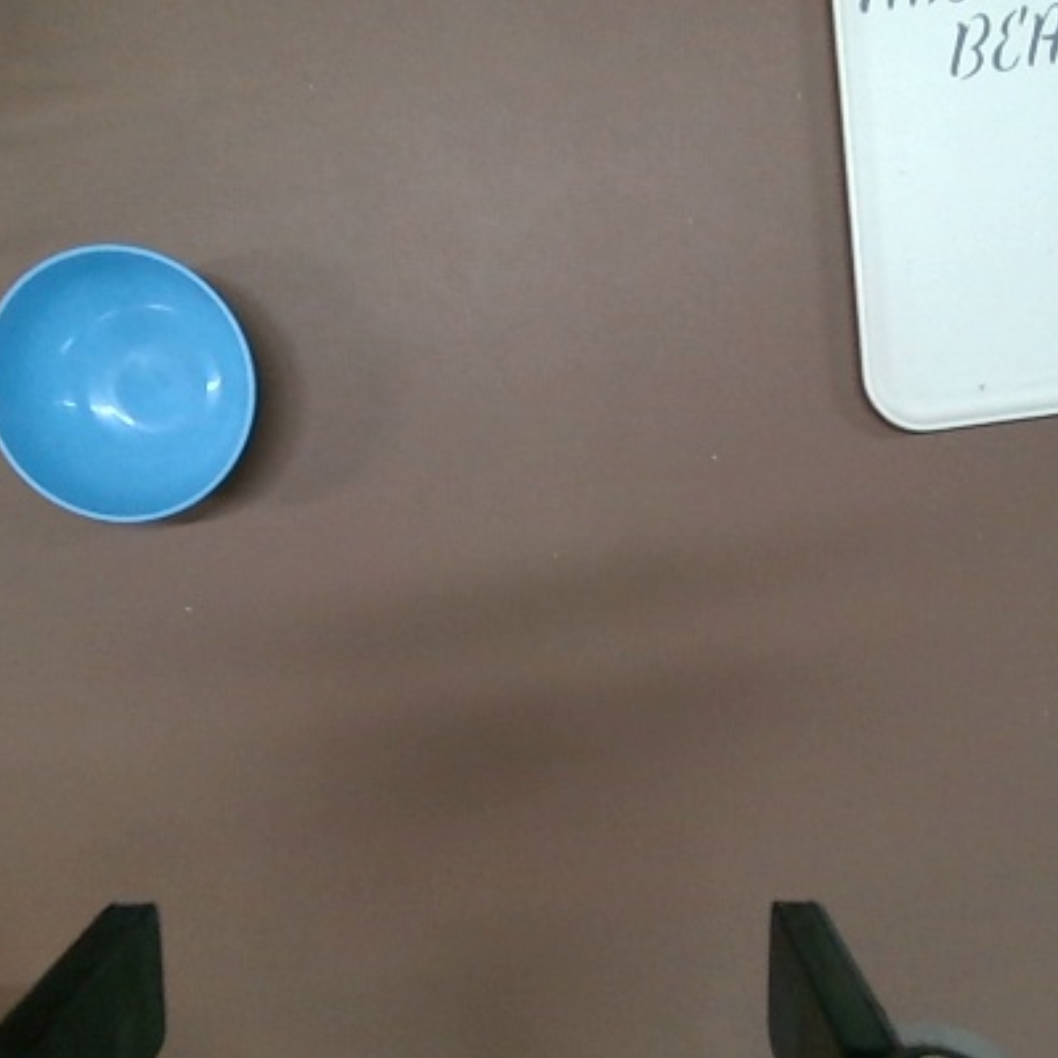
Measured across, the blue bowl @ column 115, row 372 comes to 5.3 in.
